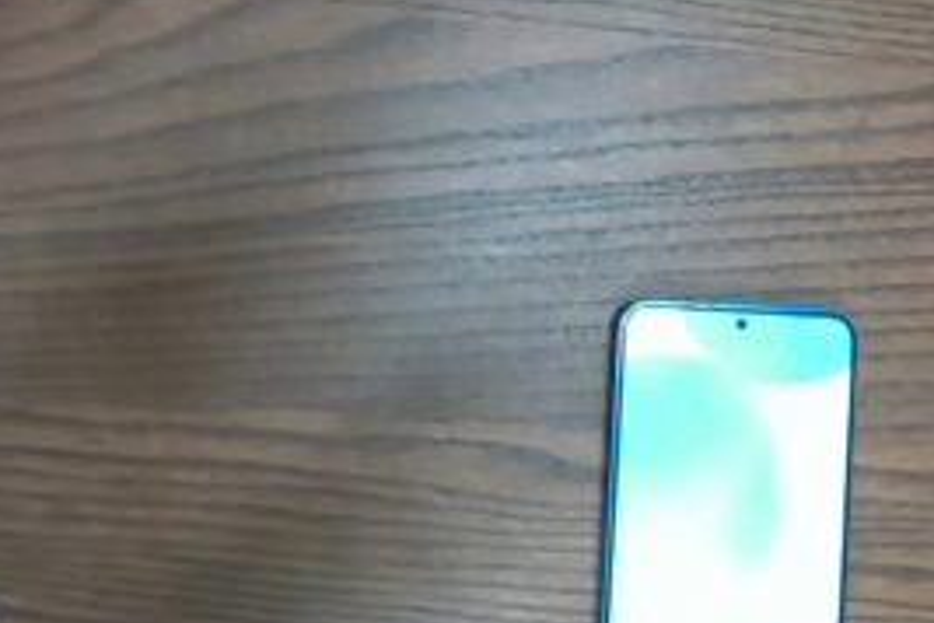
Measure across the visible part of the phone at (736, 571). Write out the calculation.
Actual size ≈ 7.5 cm
Endpoints: (603, 564), (844, 577)
Size in the image = √((844 - 603)² + (577 - 564)²) = 241 px
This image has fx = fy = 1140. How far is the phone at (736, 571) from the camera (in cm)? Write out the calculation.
Distance = focal length × actual size / size in the image = 1140 × 7.5 / 241 = 35.5 cm
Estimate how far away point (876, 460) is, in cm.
36.0
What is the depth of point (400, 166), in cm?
33.7
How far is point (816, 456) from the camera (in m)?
0.347
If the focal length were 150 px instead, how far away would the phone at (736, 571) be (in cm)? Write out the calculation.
Distance = focal length × actual size / size in the image = 150 × 7.5 / 241 = 4.7 cm
